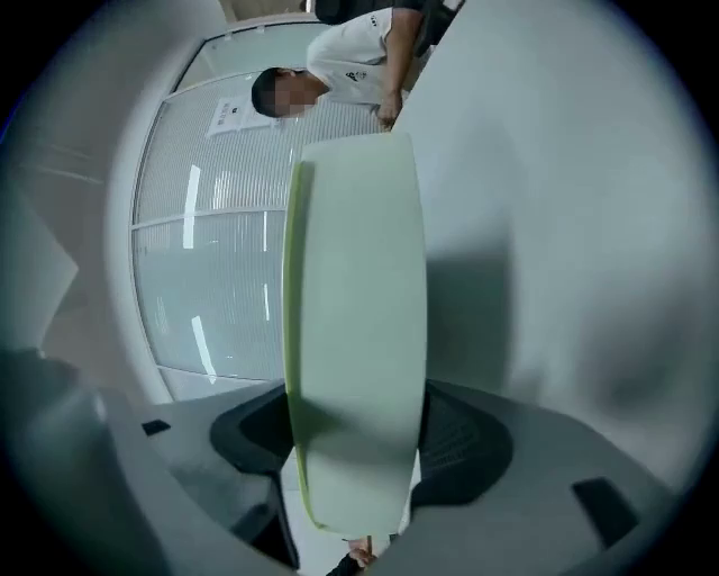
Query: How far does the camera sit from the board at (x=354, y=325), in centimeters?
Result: 6.7 cm
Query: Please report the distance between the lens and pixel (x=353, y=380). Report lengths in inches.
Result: 2.6 in
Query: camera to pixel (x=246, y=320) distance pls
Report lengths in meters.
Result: 0.854 m
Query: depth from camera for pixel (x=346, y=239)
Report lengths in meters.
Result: 0.067 m
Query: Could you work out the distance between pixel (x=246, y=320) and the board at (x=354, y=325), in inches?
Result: 40.5 in
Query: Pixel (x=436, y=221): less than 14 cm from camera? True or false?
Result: False
